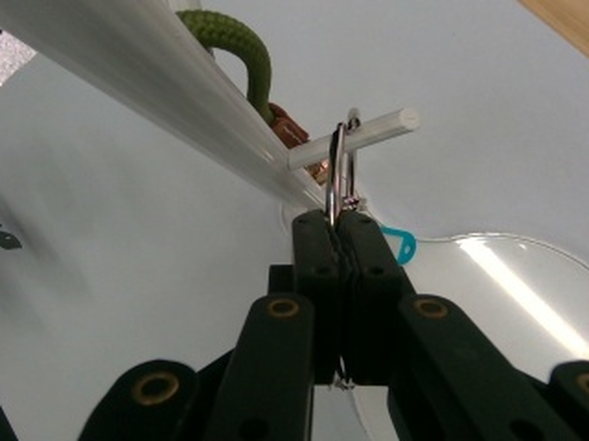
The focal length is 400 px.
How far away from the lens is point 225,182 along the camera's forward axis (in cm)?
30.5

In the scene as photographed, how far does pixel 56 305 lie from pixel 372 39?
0.328 meters

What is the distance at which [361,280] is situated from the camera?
8.2cm

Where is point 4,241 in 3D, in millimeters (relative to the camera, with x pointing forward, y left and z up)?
(285, 207, -15)

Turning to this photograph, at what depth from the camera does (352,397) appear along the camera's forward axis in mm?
265

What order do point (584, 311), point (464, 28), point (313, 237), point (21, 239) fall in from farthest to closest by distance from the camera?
point (21, 239) > point (464, 28) > point (584, 311) > point (313, 237)

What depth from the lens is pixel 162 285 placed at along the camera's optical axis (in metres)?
0.309

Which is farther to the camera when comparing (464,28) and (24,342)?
(24,342)

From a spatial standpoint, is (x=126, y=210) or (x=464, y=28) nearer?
(x=464, y=28)

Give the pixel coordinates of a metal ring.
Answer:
[335, 169]

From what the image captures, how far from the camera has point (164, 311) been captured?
30.7cm

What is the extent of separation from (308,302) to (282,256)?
0.213 metres

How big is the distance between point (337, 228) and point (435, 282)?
0.159 meters

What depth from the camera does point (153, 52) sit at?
75mm

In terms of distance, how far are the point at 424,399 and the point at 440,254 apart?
0.670 ft

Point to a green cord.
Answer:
(243, 50)

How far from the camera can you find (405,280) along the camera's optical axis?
85 millimetres

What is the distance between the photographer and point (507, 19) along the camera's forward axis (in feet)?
0.870

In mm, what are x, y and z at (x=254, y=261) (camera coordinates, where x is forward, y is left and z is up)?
(293, 29, -30)
